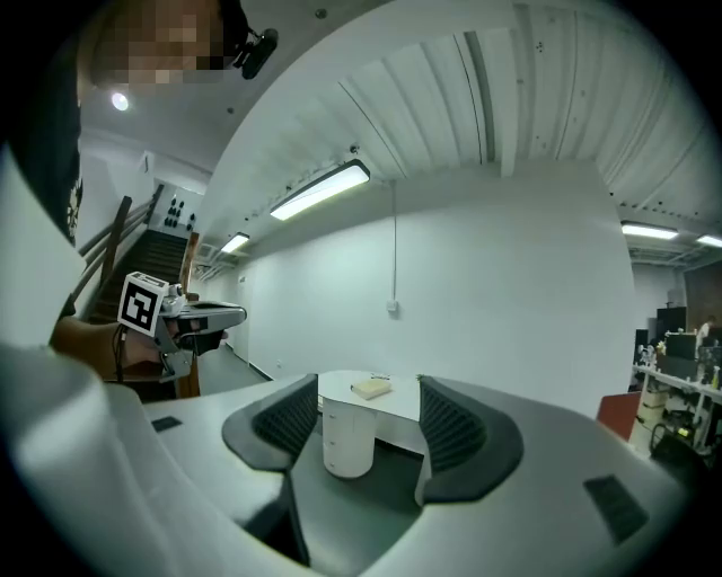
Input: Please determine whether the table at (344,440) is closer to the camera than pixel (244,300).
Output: yes
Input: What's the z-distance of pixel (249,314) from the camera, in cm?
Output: About 308.8 cm.
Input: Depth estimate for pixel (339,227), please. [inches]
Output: Somewhere near 76.7 in.
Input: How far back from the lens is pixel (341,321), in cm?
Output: Approximately 173.3 cm.
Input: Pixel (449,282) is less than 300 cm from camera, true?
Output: yes
